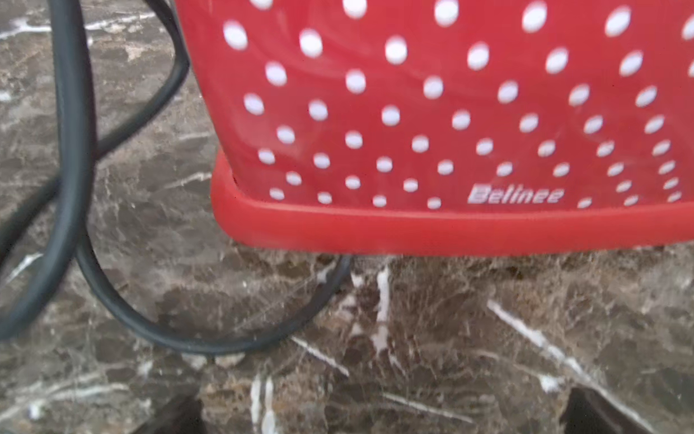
As seen in the photo, which lies farther from the camera: the point at (x=534, y=201) or the point at (x=151, y=247)?
Answer:
point at (x=151, y=247)
Give an estimate of the distance between the dark brown marble counter near (x=431, y=357) and the point at (x=151, y=247). (Unit: cm) No need to be exact. Leave out the unit.
Answer:
15
Distance of the dark brown marble counter near (x=431, y=357) from the lens, in cm? No need to be exact. Leave out the unit.
Answer:
17
Find out if the point at (x=442, y=53) is farther than 4.9 cm from the camera
Yes or no?
Answer:
yes
Along the viewing direction, how far away is the point at (x=313, y=101), in cm? No need to be exact. Leave out the unit.
Answer:
12
Say the depth of the point at (x=160, y=351). (Unit: cm) No need to be exact. Leave out the unit.
Answer:
18
What's the distance to the point at (x=321, y=99) from the camera position, in cm? No need to be exact. Leave out the unit.
Answer:
12
The point at (x=332, y=346) — depth, in cm? No need to be exact. Leave out the unit.
Answer:
18
